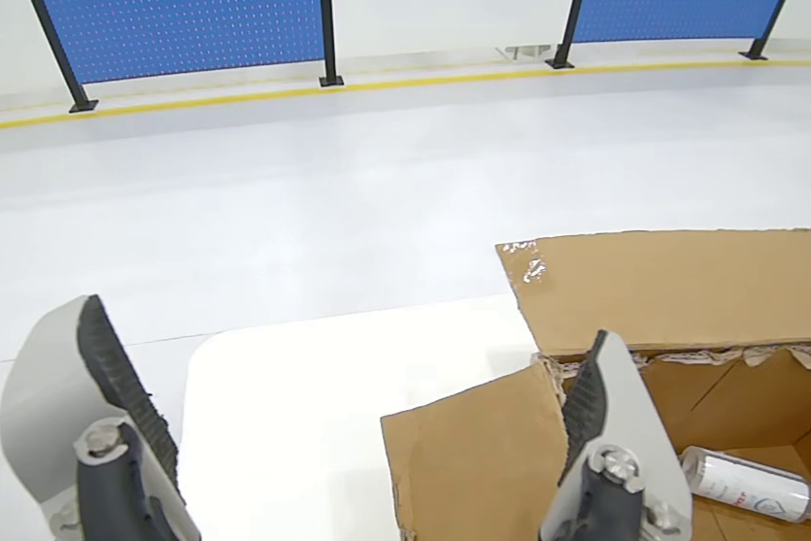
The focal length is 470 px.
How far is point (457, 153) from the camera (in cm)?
215.8
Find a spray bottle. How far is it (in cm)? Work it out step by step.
Position in the image: (763, 491)
Edge pixels: (762, 514), (775, 468)
Size in the image = sqrt((775 - 762)^2 + (514 - 468)^2) = 48 px
Real size: about 3.9 cm
Distance from the camera = focal length * real size / size in the image = 470 * 3.9 / 48 = 38.2 cm
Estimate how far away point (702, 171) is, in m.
2.03
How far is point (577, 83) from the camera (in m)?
2.66
